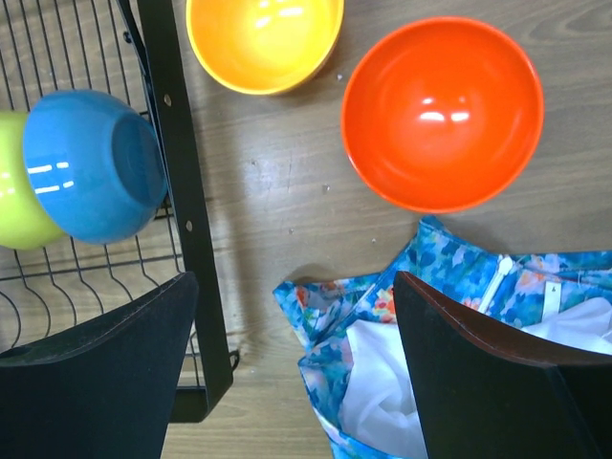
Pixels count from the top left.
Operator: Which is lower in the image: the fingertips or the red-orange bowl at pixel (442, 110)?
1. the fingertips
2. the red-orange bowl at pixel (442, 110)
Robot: 1
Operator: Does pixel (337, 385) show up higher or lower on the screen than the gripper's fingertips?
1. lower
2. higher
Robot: 1
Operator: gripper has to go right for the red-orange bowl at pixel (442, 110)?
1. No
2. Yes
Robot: 2
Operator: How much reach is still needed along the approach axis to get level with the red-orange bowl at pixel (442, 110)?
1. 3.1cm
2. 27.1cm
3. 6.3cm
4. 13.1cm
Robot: 4
